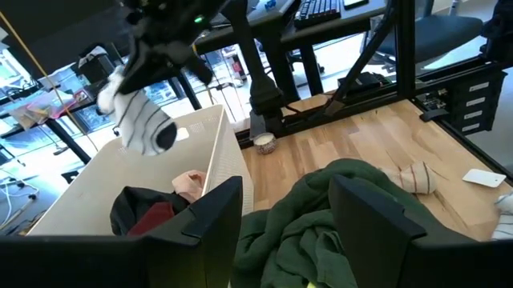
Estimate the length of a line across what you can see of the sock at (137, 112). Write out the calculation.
True size ~ 6.2 cm
Edge pixels: (119, 129), (151, 100)
Size in pixels = sqrt((151 - 119)**2 + (129 - 100)**2) = 43 px
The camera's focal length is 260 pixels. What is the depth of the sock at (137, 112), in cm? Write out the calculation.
Distance = focal length * true size / size in pixels = 260 * 6.2 / 43 = 37.5 cm
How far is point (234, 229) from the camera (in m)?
0.087
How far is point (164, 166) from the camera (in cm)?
61.5
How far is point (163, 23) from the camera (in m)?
0.328
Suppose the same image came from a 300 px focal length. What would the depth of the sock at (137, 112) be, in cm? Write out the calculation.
Distance = focal length * true size / size in pixels = 300 * 6.2 / 43 = 43.3 cm
